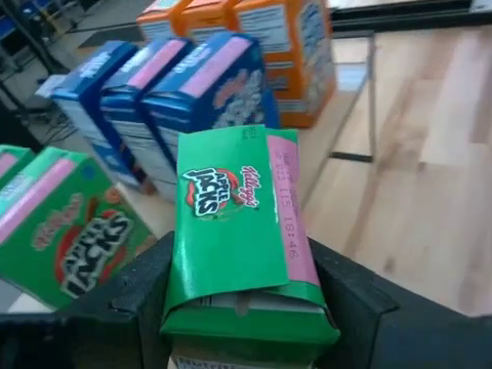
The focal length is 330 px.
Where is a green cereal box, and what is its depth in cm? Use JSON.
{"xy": [56, 234], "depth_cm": 18.0}
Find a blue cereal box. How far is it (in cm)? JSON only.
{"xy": [153, 62], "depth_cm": 22.6}
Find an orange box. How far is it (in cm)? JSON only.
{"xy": [209, 15], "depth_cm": 27.3}
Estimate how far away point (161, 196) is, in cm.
31.9
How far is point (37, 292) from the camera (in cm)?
17.4
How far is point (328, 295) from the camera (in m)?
0.077
